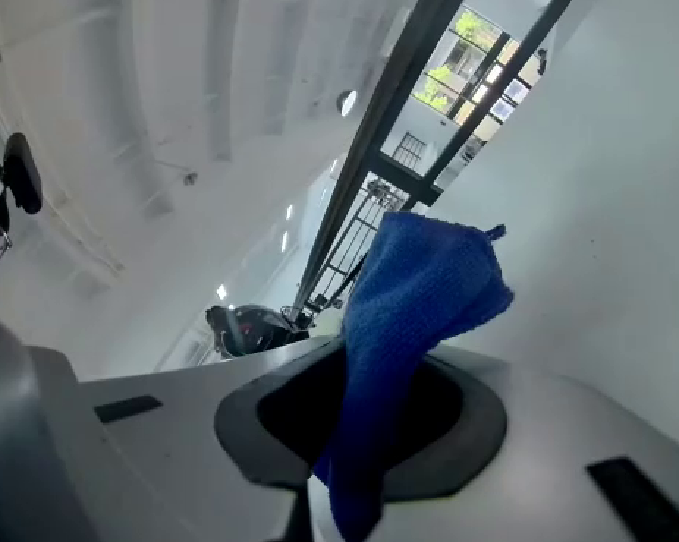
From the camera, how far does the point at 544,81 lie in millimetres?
192

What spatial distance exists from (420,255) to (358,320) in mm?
37

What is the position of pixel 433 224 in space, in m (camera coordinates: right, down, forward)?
(0.041, -0.020, 0.090)

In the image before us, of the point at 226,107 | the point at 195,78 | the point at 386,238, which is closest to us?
the point at 386,238

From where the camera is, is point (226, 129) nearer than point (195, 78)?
No

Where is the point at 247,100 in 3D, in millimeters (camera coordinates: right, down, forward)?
(-1794, -3006, 3202)

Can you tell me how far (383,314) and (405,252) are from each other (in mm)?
29

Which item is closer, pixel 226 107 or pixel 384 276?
pixel 384 276

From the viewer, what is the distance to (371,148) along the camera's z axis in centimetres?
57.7

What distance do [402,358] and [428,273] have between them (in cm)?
3.4

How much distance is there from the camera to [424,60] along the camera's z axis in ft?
1.128

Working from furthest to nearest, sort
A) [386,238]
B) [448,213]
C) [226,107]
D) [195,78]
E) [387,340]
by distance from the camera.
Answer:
[226,107]
[195,78]
[448,213]
[386,238]
[387,340]

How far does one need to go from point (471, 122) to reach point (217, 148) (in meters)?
4.306

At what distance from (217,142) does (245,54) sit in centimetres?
159.2

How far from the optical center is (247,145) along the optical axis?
3.782m

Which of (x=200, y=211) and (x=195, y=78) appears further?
(x=200, y=211)

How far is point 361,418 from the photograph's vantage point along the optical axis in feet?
0.276

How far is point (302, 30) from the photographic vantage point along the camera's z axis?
8.987 feet

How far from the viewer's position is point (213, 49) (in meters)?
2.054

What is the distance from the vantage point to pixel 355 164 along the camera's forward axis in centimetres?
63.7

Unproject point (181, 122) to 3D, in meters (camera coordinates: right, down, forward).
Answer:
(-2.470, -2.087, 2.535)

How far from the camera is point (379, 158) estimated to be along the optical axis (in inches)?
23.40

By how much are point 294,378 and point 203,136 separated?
432.7 centimetres
